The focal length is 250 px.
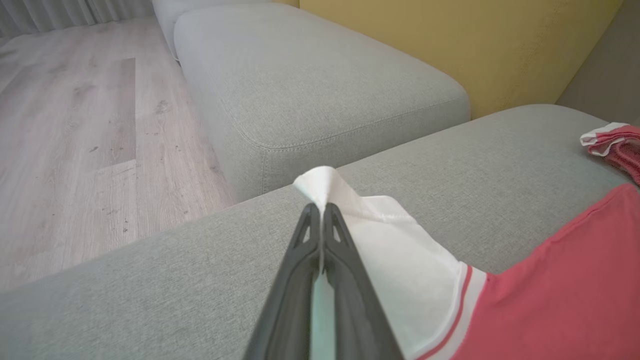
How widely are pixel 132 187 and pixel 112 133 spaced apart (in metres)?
0.387

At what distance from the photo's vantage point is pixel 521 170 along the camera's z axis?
0.941 ft

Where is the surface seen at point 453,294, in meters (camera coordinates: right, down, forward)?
(0.091, 0.070, 0.163)

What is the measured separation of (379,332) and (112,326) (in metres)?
0.208

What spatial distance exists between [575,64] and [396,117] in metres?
0.525

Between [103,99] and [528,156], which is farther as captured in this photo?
[103,99]

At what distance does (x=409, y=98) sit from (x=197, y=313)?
495mm

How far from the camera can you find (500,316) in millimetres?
162

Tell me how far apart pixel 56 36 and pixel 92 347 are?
3.206m

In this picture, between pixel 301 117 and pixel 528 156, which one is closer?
pixel 528 156

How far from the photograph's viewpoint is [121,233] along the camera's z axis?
0.652m

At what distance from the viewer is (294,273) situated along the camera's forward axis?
7.0cm

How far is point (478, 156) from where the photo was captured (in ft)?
1.020

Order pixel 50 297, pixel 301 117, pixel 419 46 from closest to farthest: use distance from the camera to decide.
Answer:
pixel 50 297 → pixel 301 117 → pixel 419 46

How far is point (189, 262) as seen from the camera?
0.679ft

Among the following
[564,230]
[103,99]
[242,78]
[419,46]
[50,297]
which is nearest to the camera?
[50,297]

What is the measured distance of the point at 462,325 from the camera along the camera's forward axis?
0.155 meters

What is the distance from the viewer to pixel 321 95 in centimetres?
45.6

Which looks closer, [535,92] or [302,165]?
[302,165]

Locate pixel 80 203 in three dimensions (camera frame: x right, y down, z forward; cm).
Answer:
(-73.4, 4.0, 71.8)

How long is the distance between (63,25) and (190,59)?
110.70 inches

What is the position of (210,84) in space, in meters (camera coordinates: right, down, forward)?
(-0.254, -0.247, 0.558)

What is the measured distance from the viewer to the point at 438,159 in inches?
12.27
